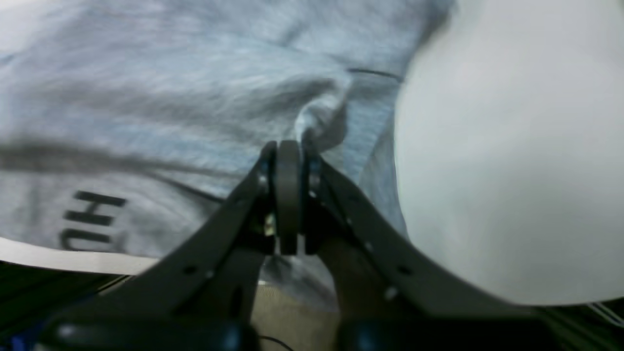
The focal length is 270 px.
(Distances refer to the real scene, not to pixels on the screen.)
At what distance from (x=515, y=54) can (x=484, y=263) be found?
13.5 centimetres

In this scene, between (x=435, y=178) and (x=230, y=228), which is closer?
(x=230, y=228)

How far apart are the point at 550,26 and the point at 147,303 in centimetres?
24.3

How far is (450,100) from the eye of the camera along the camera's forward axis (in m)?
0.171

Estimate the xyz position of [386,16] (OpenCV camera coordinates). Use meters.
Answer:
(0.045, -0.097, 0.162)

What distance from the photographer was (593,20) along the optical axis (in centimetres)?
16.2

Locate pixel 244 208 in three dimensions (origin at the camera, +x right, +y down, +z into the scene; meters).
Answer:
(-0.021, 0.010, 0.082)

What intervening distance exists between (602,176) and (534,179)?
4.1 cm

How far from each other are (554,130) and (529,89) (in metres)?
0.031

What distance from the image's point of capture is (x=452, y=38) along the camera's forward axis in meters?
0.168

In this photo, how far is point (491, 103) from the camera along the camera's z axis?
6.68 inches

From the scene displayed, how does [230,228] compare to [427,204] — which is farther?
[427,204]

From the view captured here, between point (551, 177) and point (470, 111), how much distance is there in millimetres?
67

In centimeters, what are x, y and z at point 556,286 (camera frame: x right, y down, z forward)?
(16.2, 7.4, 17.5)

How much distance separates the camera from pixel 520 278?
6.92 inches

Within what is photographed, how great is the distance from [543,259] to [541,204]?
0.121 feet

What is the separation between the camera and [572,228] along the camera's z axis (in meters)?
0.172

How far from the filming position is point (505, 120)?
6.69 inches

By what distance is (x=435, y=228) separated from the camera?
17.6 centimetres

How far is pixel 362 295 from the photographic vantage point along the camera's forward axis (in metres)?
0.069
